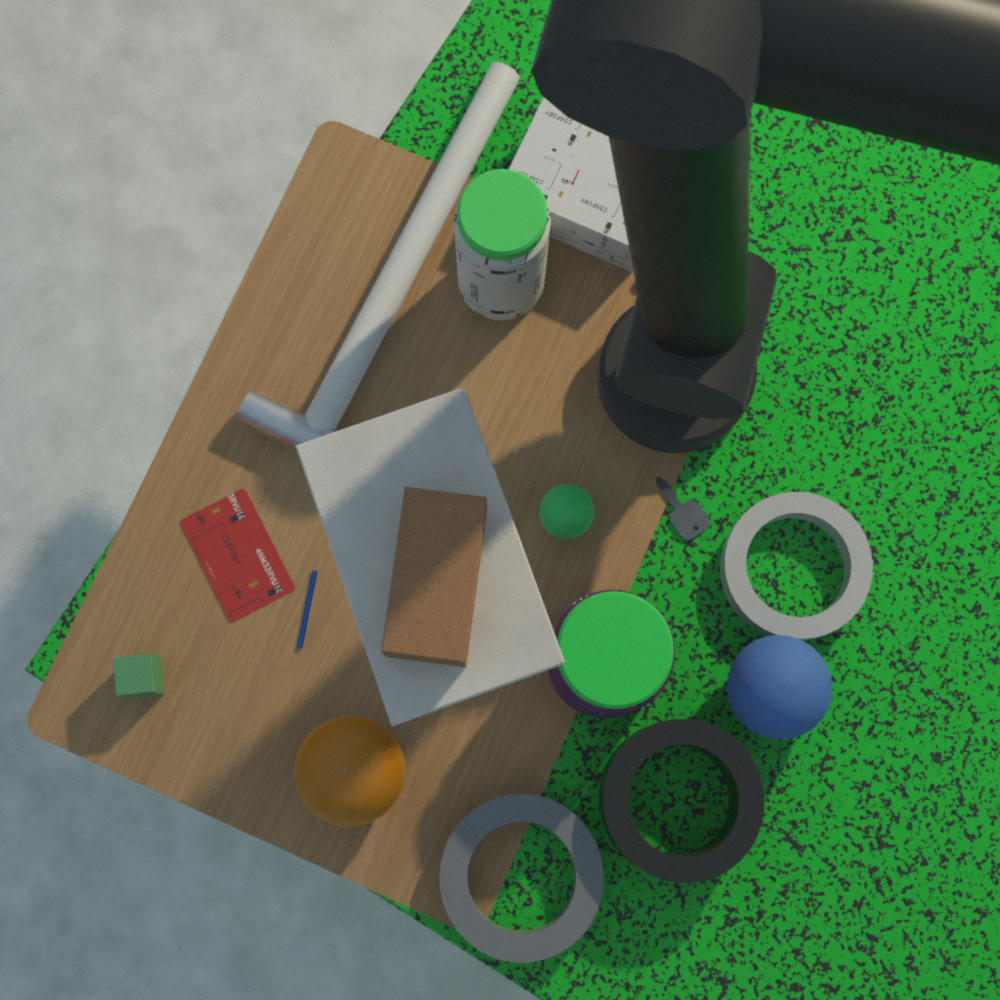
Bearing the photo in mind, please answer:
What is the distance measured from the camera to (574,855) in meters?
1.067

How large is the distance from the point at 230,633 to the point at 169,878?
2.262 ft

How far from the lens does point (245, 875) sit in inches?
67.03

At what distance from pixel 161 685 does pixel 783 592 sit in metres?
0.457

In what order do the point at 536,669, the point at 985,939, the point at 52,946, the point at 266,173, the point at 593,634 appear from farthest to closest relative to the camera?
the point at 266,173
the point at 52,946
the point at 985,939
the point at 593,634
the point at 536,669

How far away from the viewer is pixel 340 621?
1119 millimetres

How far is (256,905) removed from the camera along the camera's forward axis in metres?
1.697

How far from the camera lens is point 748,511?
1.110 metres

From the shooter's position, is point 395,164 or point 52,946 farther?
point 52,946

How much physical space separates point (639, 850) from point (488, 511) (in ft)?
1.016

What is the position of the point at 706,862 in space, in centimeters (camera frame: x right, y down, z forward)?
(14.1, 24.7, 104.3)

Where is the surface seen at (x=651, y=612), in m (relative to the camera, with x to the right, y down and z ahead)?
(0.100, 0.074, 1.014)

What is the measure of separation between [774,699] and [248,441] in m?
0.427

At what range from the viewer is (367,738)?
1.042 meters

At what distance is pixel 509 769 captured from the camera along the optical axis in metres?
1.101

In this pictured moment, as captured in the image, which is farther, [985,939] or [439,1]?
[439,1]

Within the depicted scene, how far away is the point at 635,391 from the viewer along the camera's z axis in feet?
3.383
